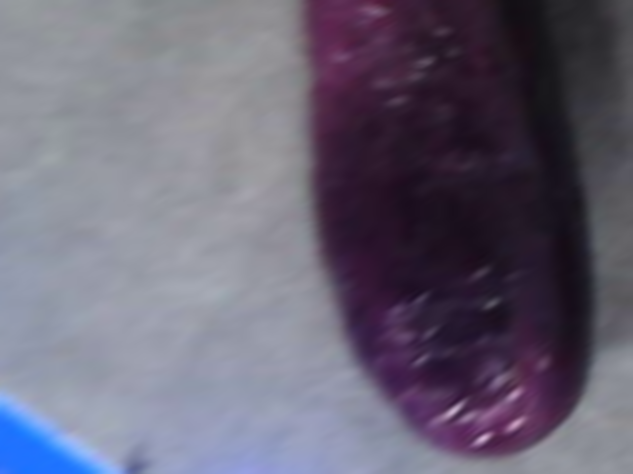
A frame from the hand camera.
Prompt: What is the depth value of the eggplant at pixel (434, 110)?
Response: 15.2 cm

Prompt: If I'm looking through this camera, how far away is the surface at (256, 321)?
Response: 20.5 cm

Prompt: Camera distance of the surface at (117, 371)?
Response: 21.5 cm

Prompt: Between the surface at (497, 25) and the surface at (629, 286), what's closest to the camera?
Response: the surface at (497, 25)

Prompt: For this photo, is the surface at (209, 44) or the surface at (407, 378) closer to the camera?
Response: the surface at (407, 378)

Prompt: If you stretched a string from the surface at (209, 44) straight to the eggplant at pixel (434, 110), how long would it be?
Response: 6.3 cm

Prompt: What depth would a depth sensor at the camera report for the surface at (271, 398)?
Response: 20.7 cm

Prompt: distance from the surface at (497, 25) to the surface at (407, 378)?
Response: 5.7 cm

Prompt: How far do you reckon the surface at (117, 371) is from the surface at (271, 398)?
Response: 3.5 cm

